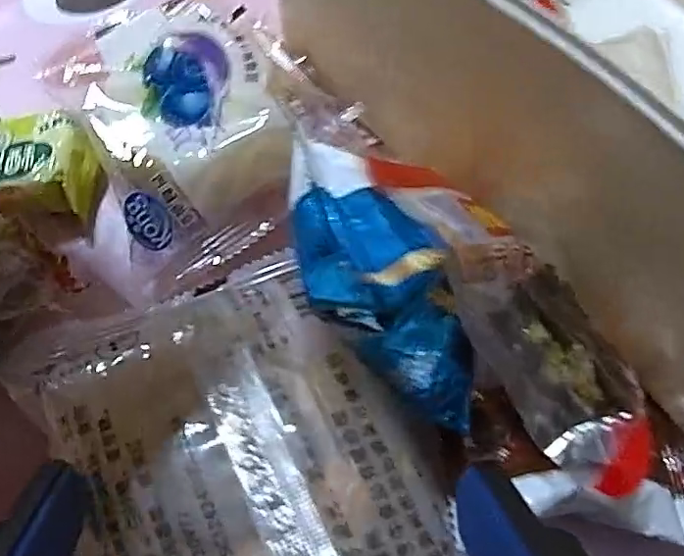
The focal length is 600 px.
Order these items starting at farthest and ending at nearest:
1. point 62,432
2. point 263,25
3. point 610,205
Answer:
point 263,25 > point 610,205 > point 62,432

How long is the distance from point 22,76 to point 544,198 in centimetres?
21.4

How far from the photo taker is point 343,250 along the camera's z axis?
11.3 centimetres

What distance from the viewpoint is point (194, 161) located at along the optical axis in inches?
6.28

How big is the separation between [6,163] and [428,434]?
0.160 meters

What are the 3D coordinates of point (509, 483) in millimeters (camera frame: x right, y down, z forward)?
(31, 37, 101)

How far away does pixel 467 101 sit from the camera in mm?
157

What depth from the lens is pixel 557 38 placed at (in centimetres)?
12.1

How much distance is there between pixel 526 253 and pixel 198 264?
9.3cm

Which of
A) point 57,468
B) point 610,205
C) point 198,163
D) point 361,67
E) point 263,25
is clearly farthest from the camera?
point 263,25

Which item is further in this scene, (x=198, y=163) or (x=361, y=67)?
(x=361, y=67)

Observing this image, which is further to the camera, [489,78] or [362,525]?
[489,78]

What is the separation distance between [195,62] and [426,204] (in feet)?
0.290

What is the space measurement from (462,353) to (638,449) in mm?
47

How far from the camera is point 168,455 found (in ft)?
0.376

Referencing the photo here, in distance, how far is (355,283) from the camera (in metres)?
0.112

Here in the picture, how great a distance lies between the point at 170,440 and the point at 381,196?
0.066 metres

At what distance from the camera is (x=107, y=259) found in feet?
0.601

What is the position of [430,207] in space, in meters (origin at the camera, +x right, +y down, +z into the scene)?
(0.019, -0.015, 0.126)

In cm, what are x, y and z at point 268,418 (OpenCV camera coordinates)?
(-1.5, 2.8, 11.9)

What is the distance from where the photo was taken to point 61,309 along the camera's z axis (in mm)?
172

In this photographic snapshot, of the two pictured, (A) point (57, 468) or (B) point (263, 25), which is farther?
(B) point (263, 25)

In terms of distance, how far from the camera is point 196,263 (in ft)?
0.567
